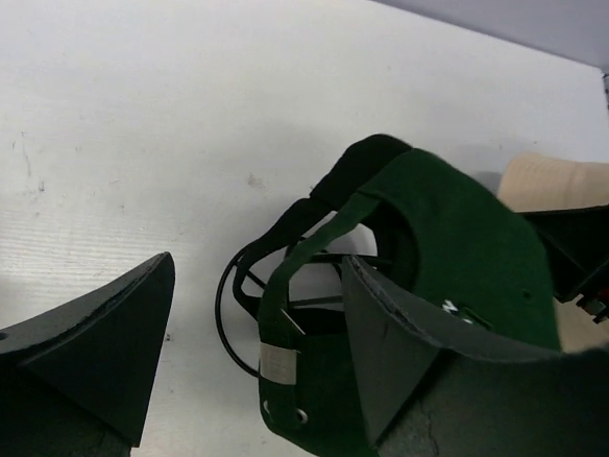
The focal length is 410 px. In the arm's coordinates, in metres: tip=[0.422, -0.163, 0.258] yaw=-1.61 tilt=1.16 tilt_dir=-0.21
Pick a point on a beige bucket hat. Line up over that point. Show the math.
Beige bucket hat: at (538, 183)
Going straight down, the gripper lands at: (170, 291)
Gap right in the image ≈ 0.342 m
Gap up in the image ≈ 0.112 m
Image right, in the arm's axes = (cos(yaw), sin(yaw)) = (cos(-1.61), sin(-1.61)) = (-0.039, -0.999)
Image up, in the arm's axes = (-sin(yaw), cos(yaw)) = (0.999, -0.039)
Move = gap right × image right + gap up × image up = 0.342 × (-0.039, -0.999) + 0.112 × (0.999, -0.039) = (0.099, -0.346) m
New position = tip + move = (0.422, -0.163) + (0.099, -0.346) = (0.521, -0.509) m
Length of the move = √(0.099² + (-0.346)²) = 0.360 m
Lined up before moving (within 0.02 m)? 0.360 ≥ 0.02, so no
